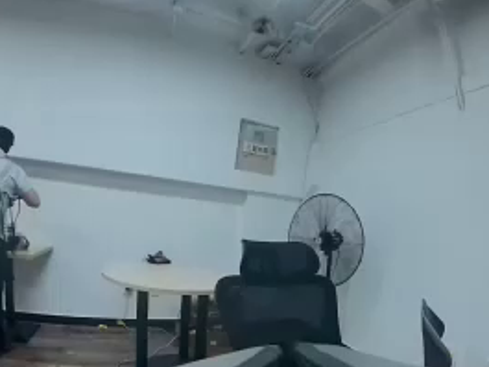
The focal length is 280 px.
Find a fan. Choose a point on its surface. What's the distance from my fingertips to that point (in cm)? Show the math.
Where the fingertips would meet: pixel (300, 330), depth ≈ 11.0 cm
Fan: pixel (327, 224), depth ≈ 234.4 cm
Ahead = object depth − fingertip depth = 234.4 − 11.0 = 223.4 cm
Right of the fingertips ≈ 38.7 cm
Down from the fingertips ≈ 12.7 cm
Straight-line distance = √(ahead² + right² + down²) = √(223.4² + 38.7² + 12.7²) = 227.1 cm
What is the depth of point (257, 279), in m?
1.00
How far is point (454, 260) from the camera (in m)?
1.62
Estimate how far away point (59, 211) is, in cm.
210.9
